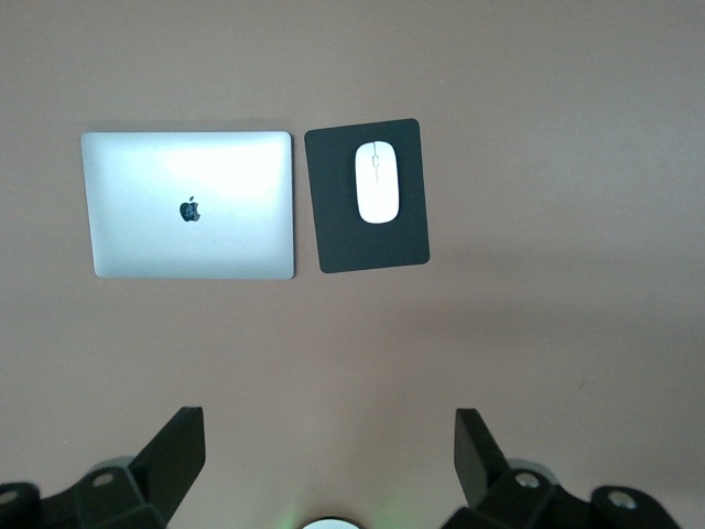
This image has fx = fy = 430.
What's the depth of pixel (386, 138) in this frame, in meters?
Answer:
0.608
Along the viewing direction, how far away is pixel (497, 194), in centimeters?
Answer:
61.9
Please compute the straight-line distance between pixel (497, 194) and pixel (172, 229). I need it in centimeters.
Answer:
48.1
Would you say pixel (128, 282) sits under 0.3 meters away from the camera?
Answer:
nope
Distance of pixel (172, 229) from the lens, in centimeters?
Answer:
63.2
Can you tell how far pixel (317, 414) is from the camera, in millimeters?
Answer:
684
